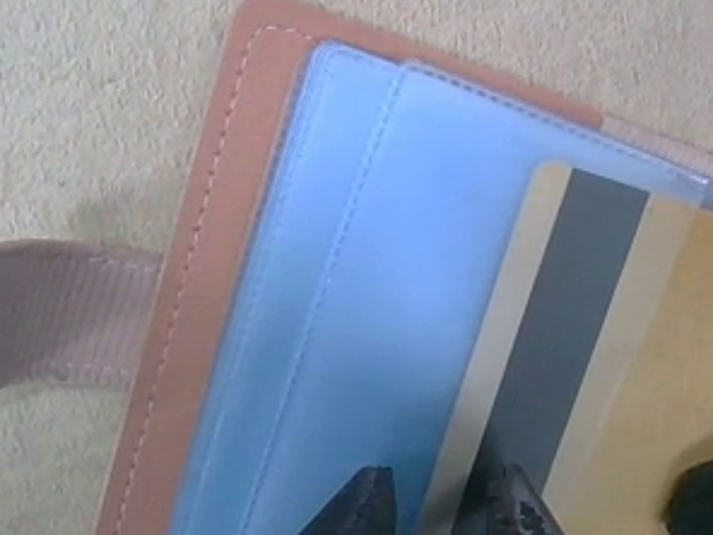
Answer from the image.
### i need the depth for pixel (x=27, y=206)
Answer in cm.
I'd say 14.4 cm.

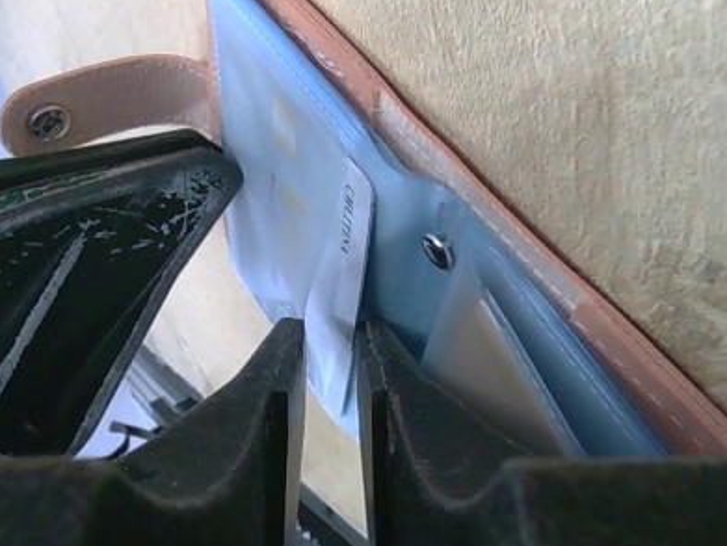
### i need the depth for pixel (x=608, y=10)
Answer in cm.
I'd say 7.2 cm.

